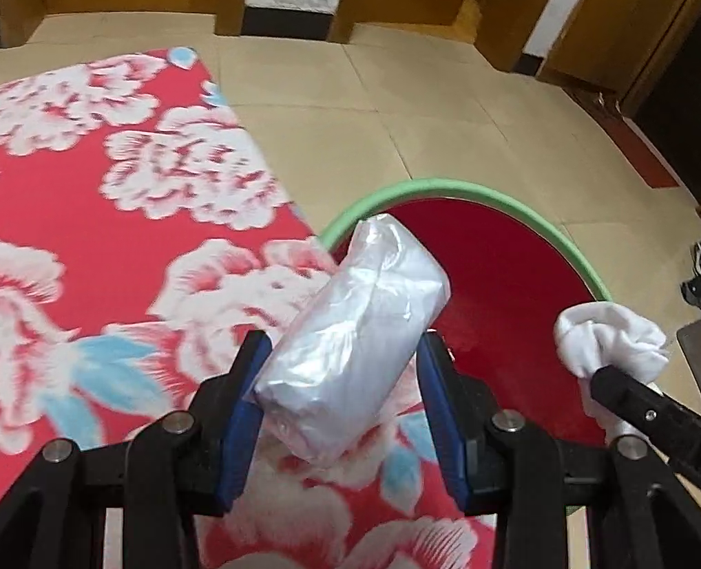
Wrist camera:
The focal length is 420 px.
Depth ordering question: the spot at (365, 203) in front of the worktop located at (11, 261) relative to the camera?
No
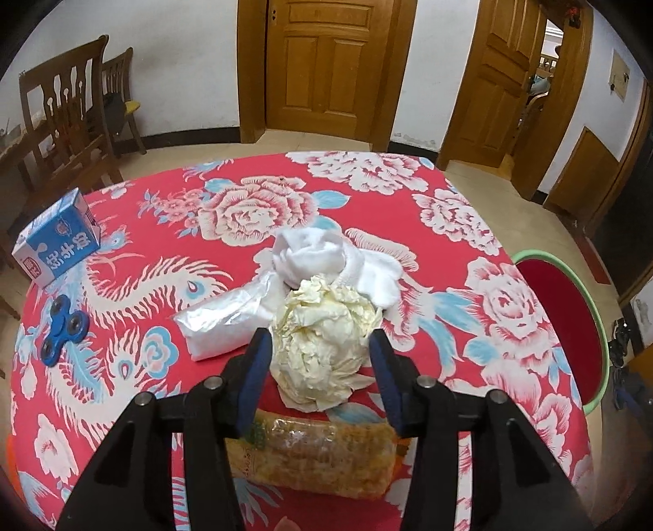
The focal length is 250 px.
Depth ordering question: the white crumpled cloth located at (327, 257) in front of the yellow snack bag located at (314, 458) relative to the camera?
No
